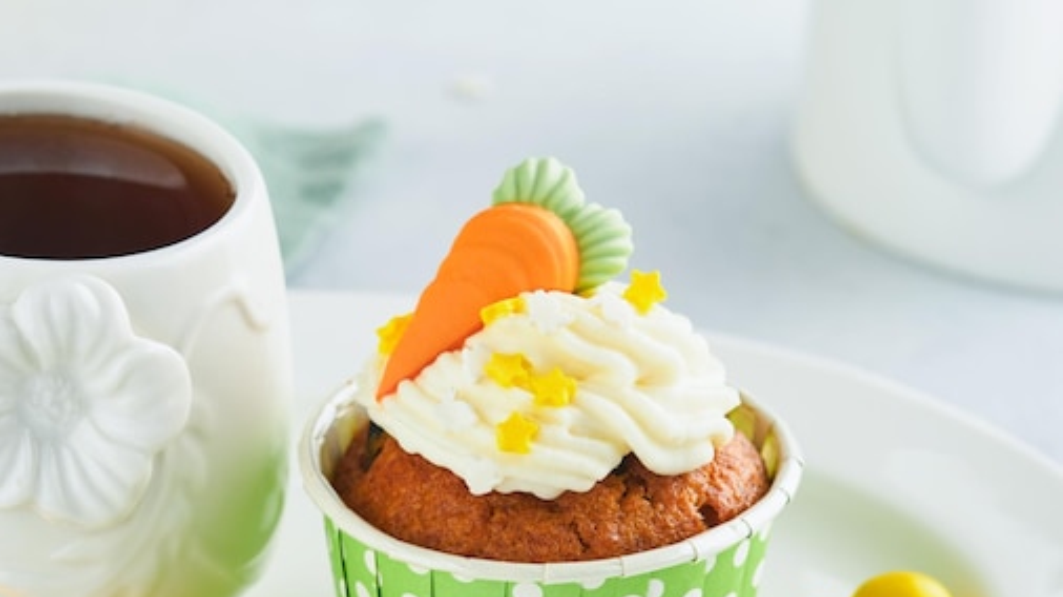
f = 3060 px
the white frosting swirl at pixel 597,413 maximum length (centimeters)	5
